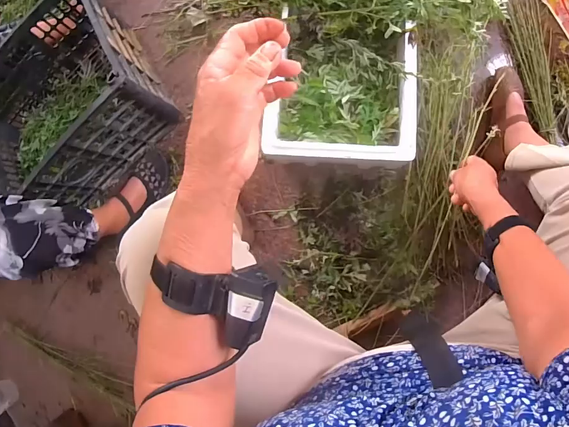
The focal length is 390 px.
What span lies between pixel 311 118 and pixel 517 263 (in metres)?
0.427

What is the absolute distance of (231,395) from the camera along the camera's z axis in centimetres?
34.2

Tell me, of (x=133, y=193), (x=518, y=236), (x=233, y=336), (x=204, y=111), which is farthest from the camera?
(x=133, y=193)

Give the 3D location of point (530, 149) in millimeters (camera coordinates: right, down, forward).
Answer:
(403, -97, 537)

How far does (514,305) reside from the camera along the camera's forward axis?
360 millimetres

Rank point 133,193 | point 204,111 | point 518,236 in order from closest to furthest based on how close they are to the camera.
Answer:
point 204,111, point 518,236, point 133,193

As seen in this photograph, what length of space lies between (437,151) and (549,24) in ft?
1.560

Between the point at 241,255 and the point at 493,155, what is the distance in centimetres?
56.4

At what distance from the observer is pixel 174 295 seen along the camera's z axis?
0.978 ft

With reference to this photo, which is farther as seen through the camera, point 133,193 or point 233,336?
point 133,193

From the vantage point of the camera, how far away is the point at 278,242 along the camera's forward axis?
0.828 m

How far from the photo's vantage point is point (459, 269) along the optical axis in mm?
748

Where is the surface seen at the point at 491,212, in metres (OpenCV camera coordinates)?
(0.271, 0.005, 0.459)

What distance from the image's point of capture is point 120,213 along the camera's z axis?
74.1cm

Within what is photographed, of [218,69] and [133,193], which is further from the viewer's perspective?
[133,193]

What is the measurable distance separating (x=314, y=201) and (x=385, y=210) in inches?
5.83

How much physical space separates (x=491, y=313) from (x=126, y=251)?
43.8cm

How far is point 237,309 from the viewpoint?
29.8cm

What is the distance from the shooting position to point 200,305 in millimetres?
303

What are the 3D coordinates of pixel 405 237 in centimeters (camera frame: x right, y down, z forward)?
(23.8, 5.0, 74.0)

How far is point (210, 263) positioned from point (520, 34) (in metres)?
0.865

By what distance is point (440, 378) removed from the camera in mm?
326
